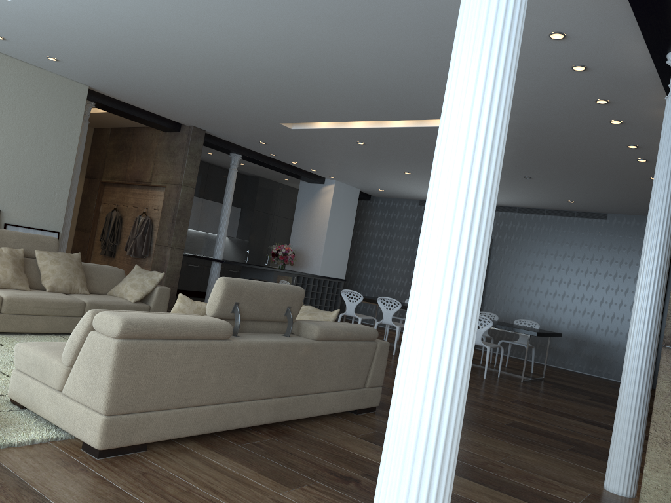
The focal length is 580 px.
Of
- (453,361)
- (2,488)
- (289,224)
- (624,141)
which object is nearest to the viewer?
(453,361)

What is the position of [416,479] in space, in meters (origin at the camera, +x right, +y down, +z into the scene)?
(0.19, 0.52, 1.34)

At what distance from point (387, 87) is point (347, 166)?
4677mm

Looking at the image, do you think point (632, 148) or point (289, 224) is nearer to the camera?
point (632, 148)

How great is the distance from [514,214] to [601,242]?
1.76 m

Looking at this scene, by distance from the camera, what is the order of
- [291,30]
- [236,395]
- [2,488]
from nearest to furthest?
[2,488] < [236,395] < [291,30]

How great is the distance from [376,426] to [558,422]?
7.70 ft

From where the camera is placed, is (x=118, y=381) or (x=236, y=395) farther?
(x=236, y=395)

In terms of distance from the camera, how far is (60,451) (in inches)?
112

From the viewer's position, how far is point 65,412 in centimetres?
300

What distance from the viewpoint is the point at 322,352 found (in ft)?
13.5

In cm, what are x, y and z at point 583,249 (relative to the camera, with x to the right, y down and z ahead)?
(467, -3, 1095)

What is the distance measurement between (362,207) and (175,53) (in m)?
8.57

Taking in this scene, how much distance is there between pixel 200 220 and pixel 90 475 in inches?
422

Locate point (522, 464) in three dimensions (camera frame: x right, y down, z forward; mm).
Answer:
(1285, 1465, 3991)

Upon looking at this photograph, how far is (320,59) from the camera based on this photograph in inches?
211

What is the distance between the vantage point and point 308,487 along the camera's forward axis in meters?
2.92

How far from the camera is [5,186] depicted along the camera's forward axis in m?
7.18

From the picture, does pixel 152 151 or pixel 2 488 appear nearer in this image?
pixel 2 488

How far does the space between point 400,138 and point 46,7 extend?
4.38 metres

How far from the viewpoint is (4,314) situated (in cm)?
523

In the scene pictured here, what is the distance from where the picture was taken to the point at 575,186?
8985 millimetres

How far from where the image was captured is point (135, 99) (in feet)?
26.9
